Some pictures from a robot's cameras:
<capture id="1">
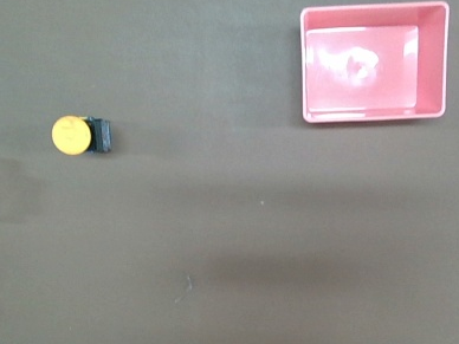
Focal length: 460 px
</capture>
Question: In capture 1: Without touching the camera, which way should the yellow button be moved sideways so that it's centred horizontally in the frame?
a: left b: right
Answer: b

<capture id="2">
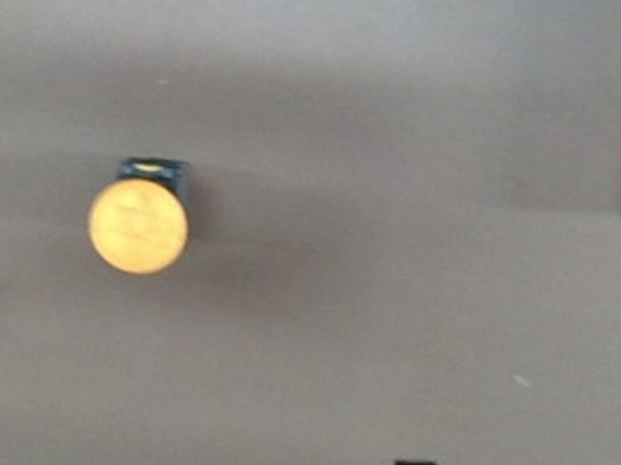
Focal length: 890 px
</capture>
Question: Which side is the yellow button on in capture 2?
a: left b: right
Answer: a

